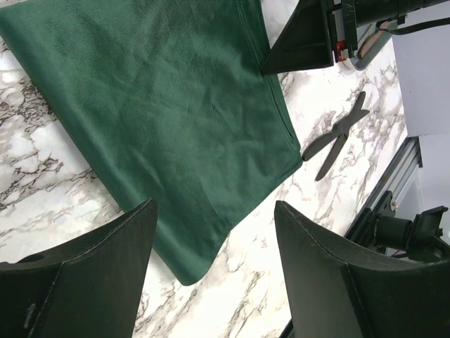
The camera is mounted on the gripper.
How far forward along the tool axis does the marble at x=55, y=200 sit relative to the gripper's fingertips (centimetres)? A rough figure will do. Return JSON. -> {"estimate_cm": 3}
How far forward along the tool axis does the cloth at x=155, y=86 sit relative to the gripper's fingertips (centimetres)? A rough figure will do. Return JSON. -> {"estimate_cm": 14}
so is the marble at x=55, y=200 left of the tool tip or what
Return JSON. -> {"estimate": true}
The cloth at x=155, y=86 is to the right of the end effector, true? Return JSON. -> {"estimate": false}
